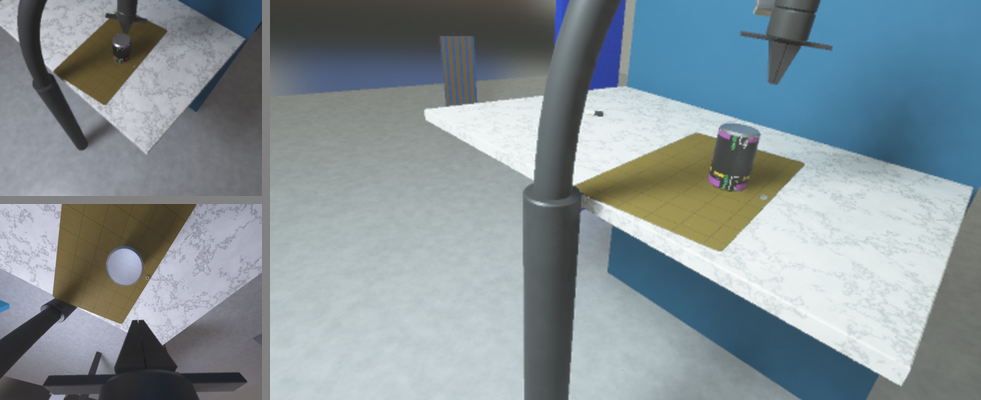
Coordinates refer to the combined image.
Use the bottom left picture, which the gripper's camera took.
Is the point at 81,331 in excess of 100 inches from the lens? Return a boolean. Answer: false
Is the point at 48,280 in excess of 20 inches from the lens? Return a boolean. Answer: false
Is the can at 125,266 in excess of 3 inches from the lens? Return a boolean. Answer: true
Is the point at 195,231 in excess of 20 inches from the lens? Return a boolean. Answer: false
Is the point at 71,362 in excess of 36 inches from the lens? Return a boolean. Answer: true
Is the point at 254,299 in excess of 30 inches from the lens? Return a boolean. Answer: true
